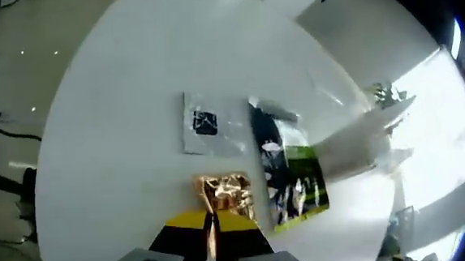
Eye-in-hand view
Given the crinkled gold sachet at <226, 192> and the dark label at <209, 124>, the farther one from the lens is the dark label.
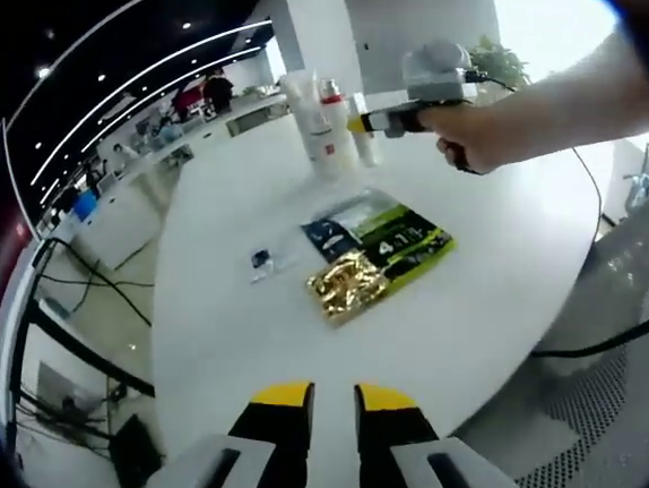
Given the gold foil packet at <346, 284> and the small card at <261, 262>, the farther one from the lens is the small card.
